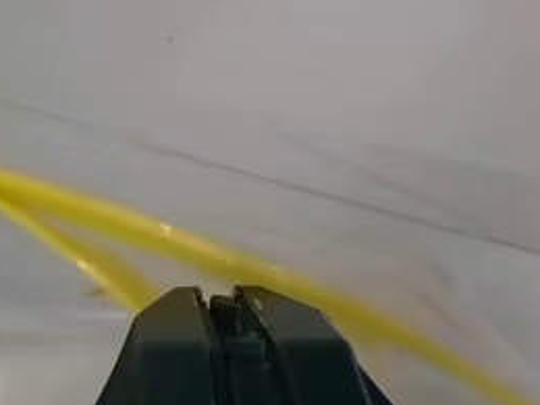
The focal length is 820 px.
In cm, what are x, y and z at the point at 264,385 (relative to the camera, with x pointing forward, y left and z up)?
(7.2, 0.1, -1.6)

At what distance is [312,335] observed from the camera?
77 millimetres

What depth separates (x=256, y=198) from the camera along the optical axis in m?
0.268

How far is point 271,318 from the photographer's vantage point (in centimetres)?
8.1

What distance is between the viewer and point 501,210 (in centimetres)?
26.0

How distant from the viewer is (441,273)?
244mm

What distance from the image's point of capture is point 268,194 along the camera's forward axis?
0.882 feet

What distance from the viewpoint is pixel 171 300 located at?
0.285 ft

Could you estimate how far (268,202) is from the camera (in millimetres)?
266

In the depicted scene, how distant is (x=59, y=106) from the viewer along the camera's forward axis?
30.7 centimetres
